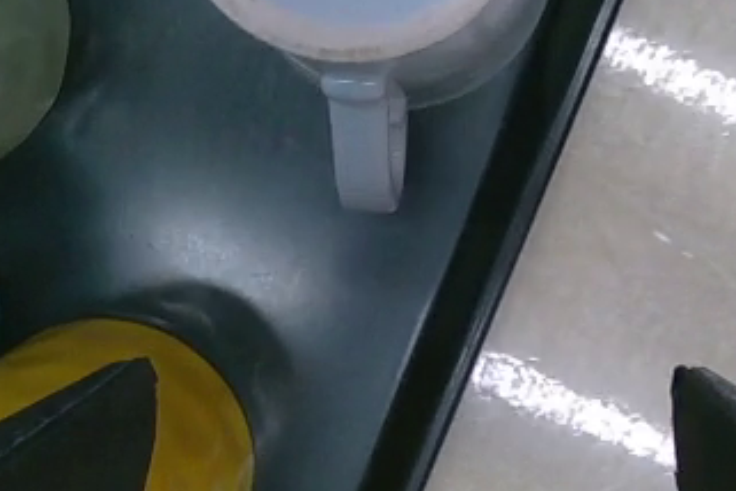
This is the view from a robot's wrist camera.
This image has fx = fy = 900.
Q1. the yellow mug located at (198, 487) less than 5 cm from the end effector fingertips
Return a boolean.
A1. false

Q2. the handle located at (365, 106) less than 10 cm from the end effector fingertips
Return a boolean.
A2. true

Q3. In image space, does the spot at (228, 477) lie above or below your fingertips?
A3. below

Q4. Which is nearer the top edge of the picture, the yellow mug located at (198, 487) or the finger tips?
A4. the finger tips

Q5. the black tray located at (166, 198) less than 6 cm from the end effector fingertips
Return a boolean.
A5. false

